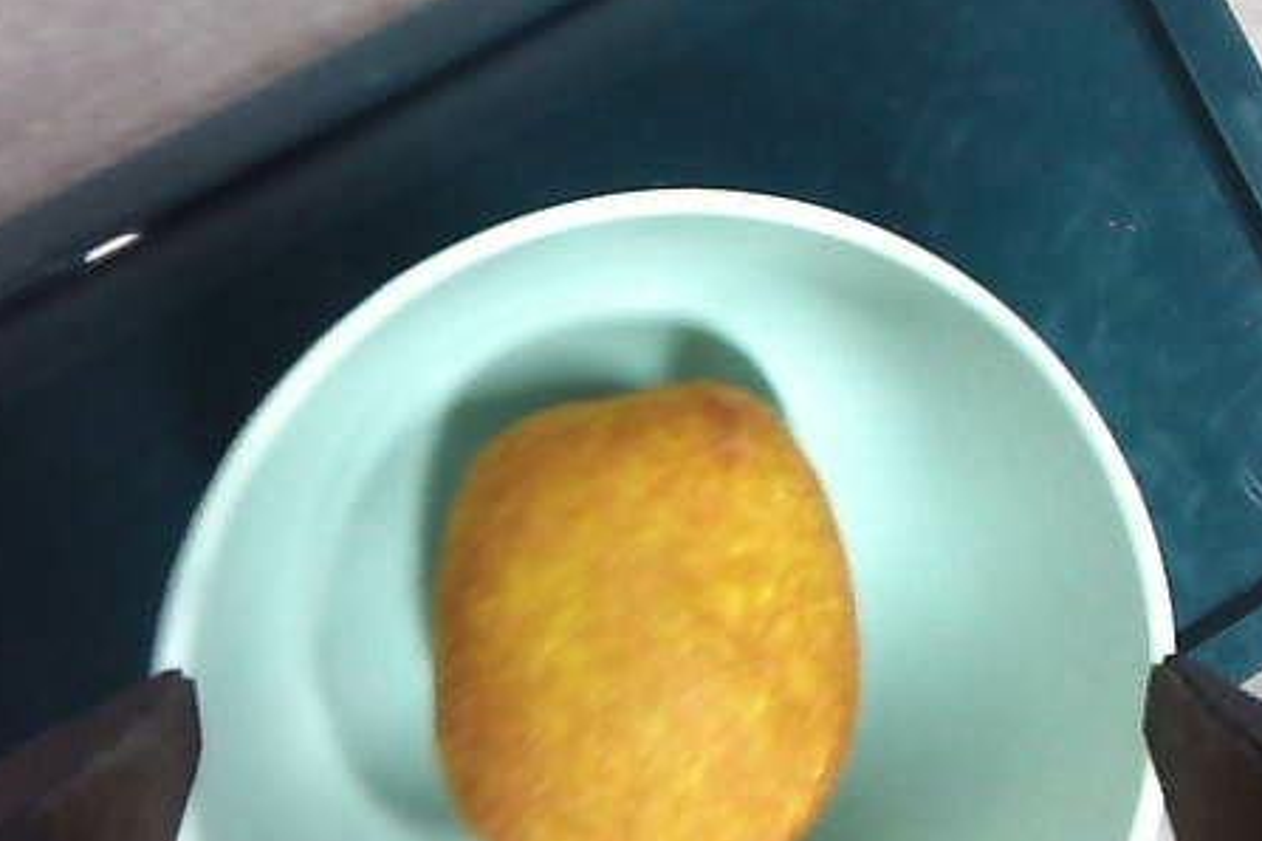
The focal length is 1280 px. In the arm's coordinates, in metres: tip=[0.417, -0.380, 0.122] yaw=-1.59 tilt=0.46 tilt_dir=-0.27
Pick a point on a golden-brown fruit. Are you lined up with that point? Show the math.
Golden-brown fruit: pixel (645, 644)
Where the gripper would land: (652, 655)
Gap right in the image ≈ -0.001 m
Gap up in the image ≈ 0.001 m
Image right, in the arm's axes = (cos(yaw), sin(yaw)) = (cos(-1.59), sin(-1.59)) = (-0.019, -1.000)
Image up, in the arm's axes = (-sin(yaw), cos(yaw)) = (1.000, -0.019)
Move = gap right · image right + gap up · image up = -0.001 · (-0.019, -1.000) + 0.001 · (1.000, -0.019) = (0.001, 0.001) m
New position = tip + move = (0.417, -0.380) + (0.001, 0.001) = (0.418, -0.379) m
Distance to move = √(0.001² + 0.001²) = 0.001 m
Lined up (within 0.02 m)? 0.001 < 0.02, so yes
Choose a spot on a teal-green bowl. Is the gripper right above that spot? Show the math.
Teal-green bowl: pixel (966, 529)
Where the gripper would land: (652, 655)
Gap right in the image ≈ 0.049 m
Gap up in the image ≈ 0.014 m
Image right, in the arm's axes = (cos(yaw), sin(yaw)) = (cos(-1.59), sin(-1.59)) = (-0.019, -1.000)
Image up, in the arm's axes = (-sin(yaw), cos(yaw)) = (1.000, -0.019)
Move = gap right · image right + gap up · image up = 0.049 · (-0.019, -1.000) + 0.014 · (1.000, -0.019) = (0.013, -0.049) m
New position = tip + move = (0.417, -0.380) + (0.013, -0.049) = (0.430, -0.429) m
Distance to move = √(0.013² + (-0.049)²) = 0.051 m
Lined up (within 0.02 m)? 0.051 ≥ 0.02, so no
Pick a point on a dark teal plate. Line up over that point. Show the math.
Dark teal plate: pixel (887, 83)
Where the gripper would land: (652, 655)
Gap right in the image ≈ 0.045 m
Gap up in the image ≈ 0.089 m
Image right, in the arm's axes = (cos(yaw), sin(yaw)) = (cos(-1.59), sin(-1.59)) = (-0.019, -1.000)
Image up, in the arm's axes = (-sin(yaw), cos(yaw)) = (1.000, -0.019)
Move = gap right · image right + gap up · image up = 0.045 · (-0.019, -1.000) + 0.089 · (1.000, -0.019) = (0.088, -0.047) m
New position = tip + move = (0.417, -0.380) + (0.088, -0.047) = (0.505, -0.427) m
Distance to move = √(0.088² + (-0.047)²) = 0.100 m
Lined up to begin with (within 0.02 m)? 0.100 ≥ 0.02, so no
